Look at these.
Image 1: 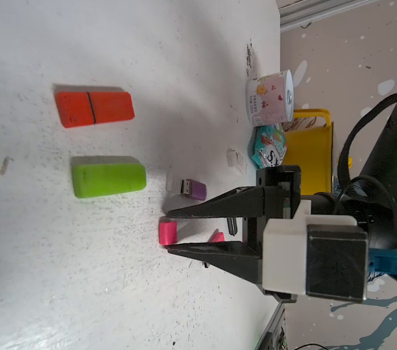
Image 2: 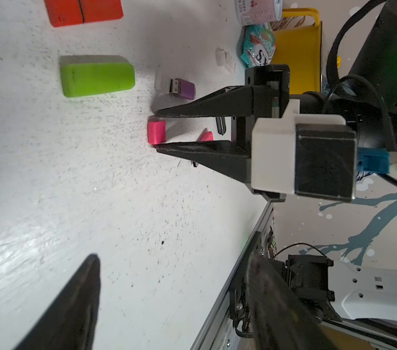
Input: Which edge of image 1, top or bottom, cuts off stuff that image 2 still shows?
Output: bottom
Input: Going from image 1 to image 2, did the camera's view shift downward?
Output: yes
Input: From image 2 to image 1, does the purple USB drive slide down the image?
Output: yes
